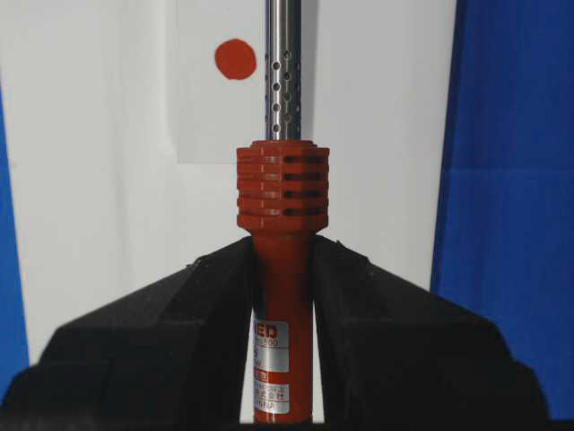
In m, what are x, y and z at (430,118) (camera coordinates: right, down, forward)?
(0.077, -0.056, 0.308)

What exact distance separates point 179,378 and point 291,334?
0.080 metres

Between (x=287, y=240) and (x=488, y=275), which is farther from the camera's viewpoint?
(x=488, y=275)

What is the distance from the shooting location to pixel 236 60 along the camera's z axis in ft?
0.943

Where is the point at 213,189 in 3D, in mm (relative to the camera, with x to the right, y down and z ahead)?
(-37, -18, 307)

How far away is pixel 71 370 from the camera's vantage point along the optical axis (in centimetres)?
7.2

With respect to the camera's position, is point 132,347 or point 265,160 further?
point 265,160

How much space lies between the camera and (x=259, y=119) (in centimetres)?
29.7

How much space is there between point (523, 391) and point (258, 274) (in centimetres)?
8.8

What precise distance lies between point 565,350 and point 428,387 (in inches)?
13.22

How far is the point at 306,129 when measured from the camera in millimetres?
302

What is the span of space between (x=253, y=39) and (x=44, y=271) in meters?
0.163

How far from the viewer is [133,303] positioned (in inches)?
3.70

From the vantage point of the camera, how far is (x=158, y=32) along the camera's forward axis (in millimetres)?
281

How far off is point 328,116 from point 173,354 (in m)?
0.240

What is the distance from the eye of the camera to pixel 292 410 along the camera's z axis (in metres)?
0.153

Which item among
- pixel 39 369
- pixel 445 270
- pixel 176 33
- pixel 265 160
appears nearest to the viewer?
pixel 39 369

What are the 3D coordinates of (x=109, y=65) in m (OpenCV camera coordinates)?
(-0.084, -0.077, 0.283)

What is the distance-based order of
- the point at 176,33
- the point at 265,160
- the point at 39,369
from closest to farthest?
the point at 39,369 → the point at 265,160 → the point at 176,33

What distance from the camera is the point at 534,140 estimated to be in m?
0.318

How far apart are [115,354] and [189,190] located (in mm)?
234

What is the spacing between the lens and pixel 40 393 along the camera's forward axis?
6.9 centimetres

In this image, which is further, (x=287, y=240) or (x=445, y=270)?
(x=445, y=270)
